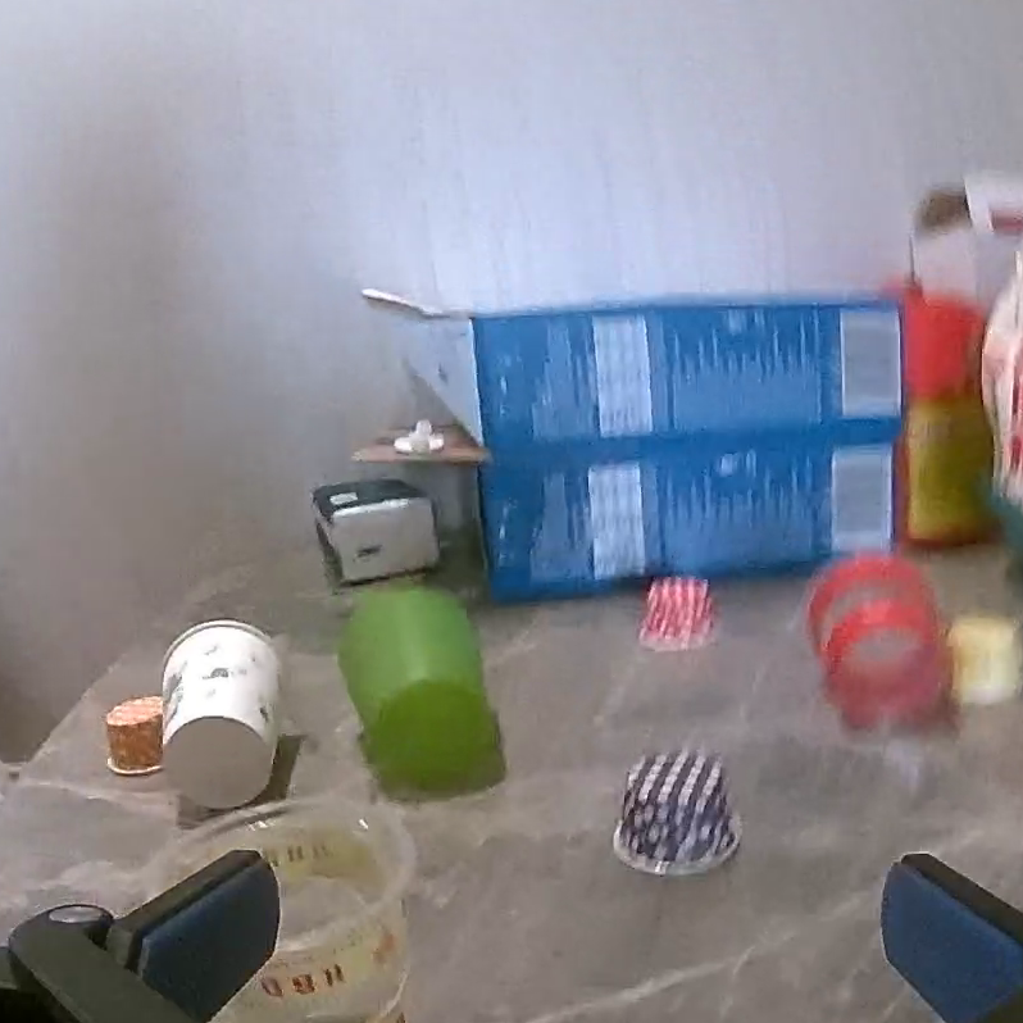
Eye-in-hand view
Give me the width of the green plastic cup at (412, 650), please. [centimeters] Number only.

6.2

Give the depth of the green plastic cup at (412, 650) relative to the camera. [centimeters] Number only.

44.3

